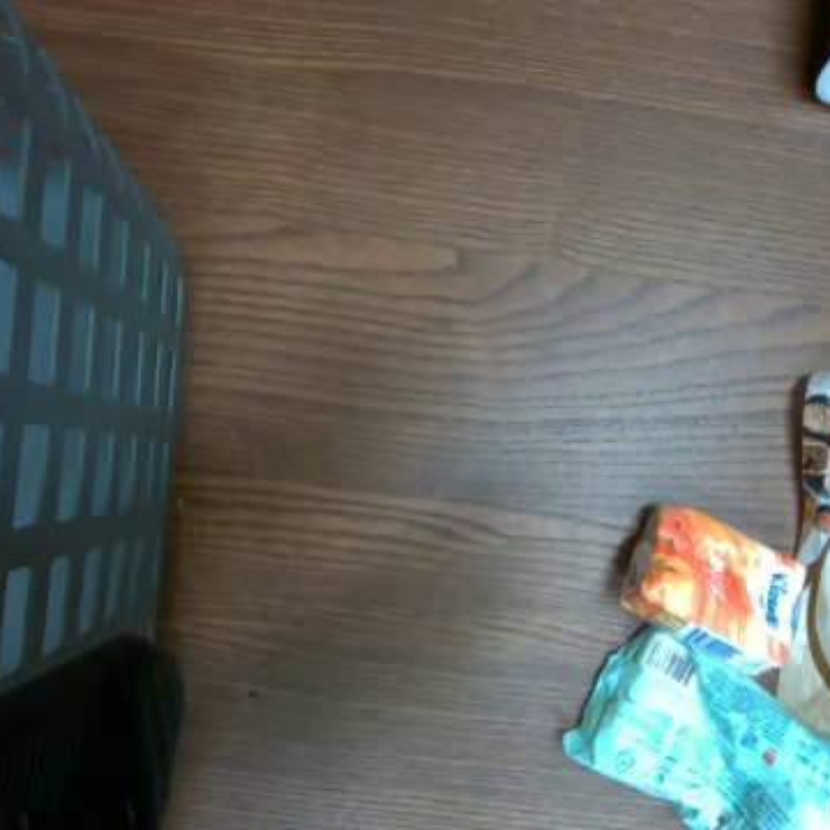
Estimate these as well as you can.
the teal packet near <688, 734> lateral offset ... 7.2 centimeters to the right.
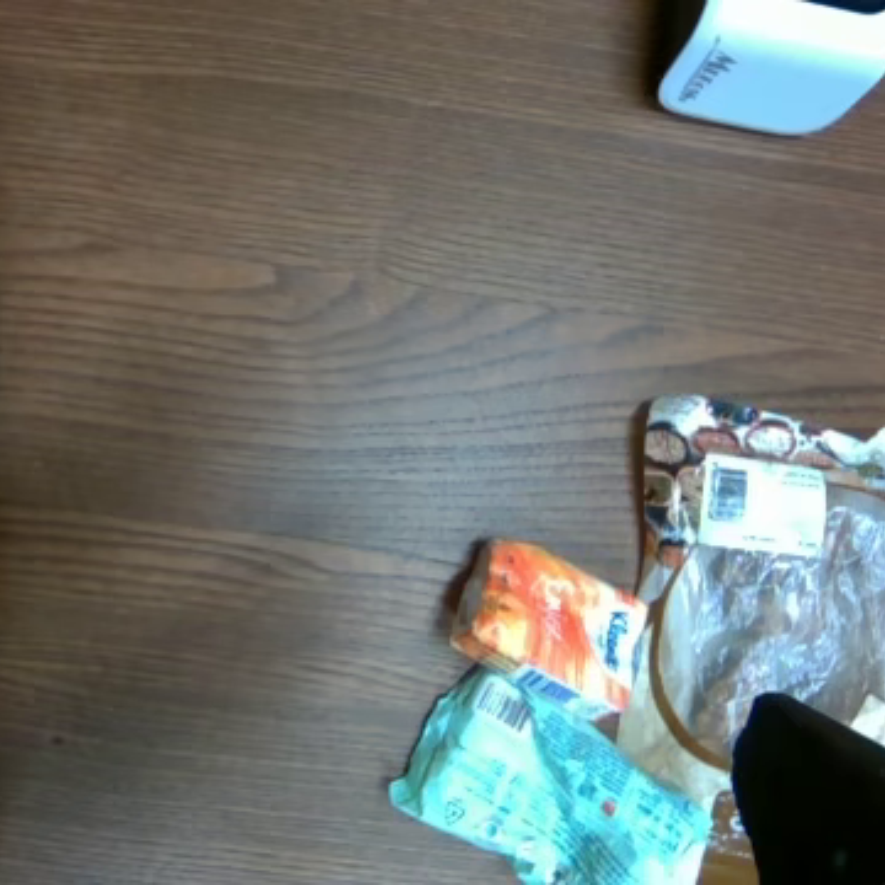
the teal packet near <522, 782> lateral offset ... 7.3 centimeters to the right.
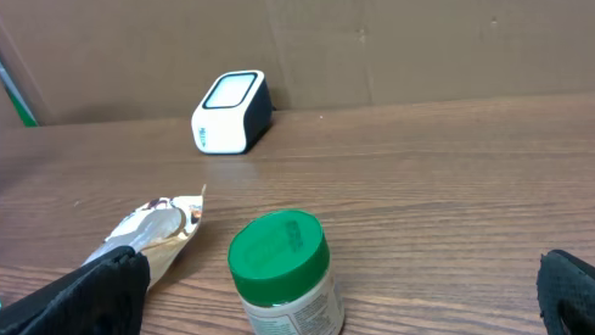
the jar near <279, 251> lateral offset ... 4.7 centimeters to the left.
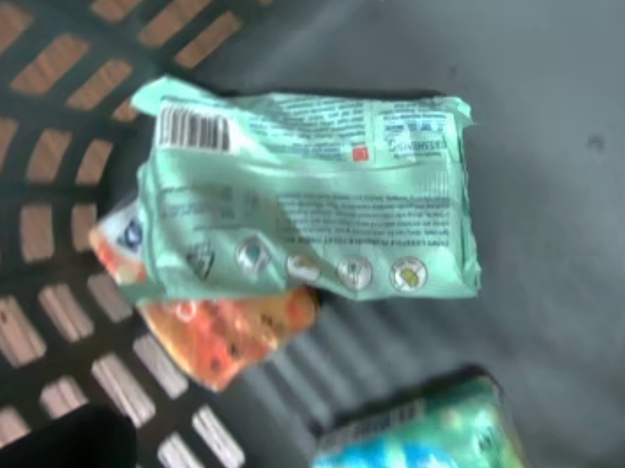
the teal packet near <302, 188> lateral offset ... 3.0 centimeters to the left.
